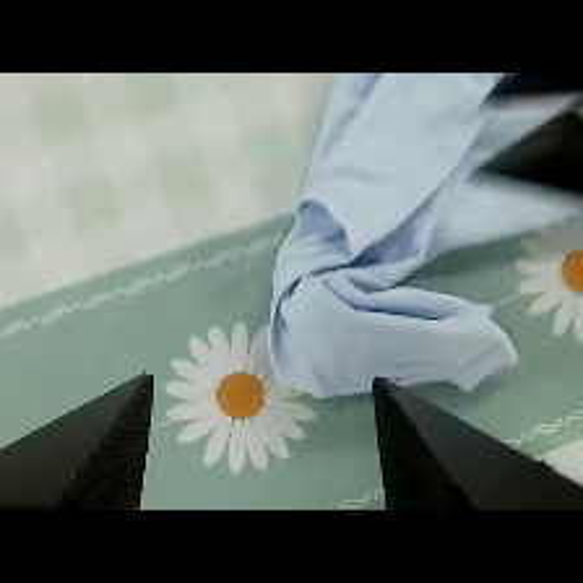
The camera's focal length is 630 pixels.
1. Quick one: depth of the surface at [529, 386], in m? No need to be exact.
Maybe 0.52m.
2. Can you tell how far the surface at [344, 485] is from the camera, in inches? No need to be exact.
The surface at [344, 485] sits about 20in away.
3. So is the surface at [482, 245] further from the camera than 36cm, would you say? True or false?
true
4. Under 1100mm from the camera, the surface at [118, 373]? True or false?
true
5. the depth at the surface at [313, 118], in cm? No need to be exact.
The camera is 53cm from the surface at [313, 118].
